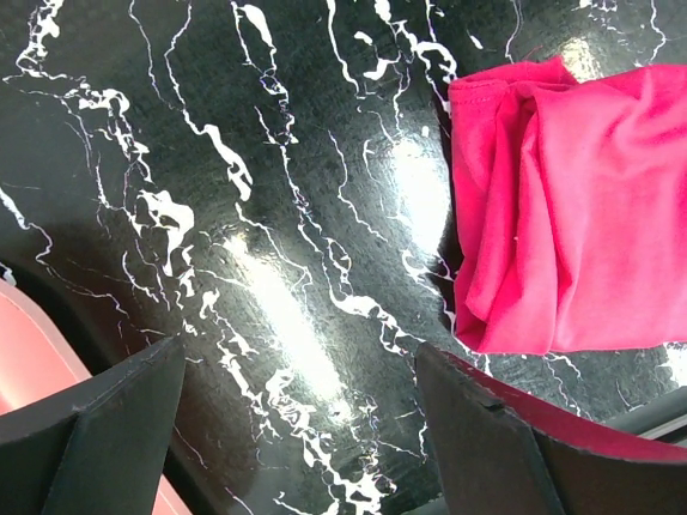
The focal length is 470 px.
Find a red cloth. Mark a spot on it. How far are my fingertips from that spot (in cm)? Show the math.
Where the fingertips would meet: pixel (299, 352), depth ≈ 14.9 cm
Red cloth: pixel (571, 168), depth ≈ 24.7 cm
Ahead = object depth − fingertip depth = 24.7 − 14.9 = 9.8 cm
Right of the fingertips ≈ 14.4 cm
Down from the fingertips ≈ -8.5 cm
Distance = √(ahead² + right² + down²) = √(9.8² + 14.4² + (-8.5)²) = 19.4 cm
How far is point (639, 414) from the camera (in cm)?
35.4
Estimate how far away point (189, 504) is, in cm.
36.9
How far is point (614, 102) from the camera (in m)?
0.240
